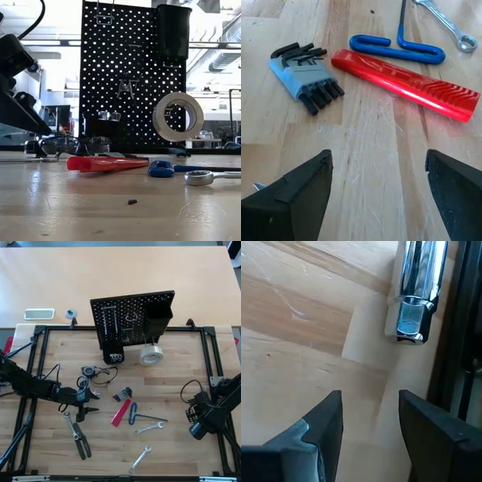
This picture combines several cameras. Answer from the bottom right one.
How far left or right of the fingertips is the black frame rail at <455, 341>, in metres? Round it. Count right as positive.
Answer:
0.05
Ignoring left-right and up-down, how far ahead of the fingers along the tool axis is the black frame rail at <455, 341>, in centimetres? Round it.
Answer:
3
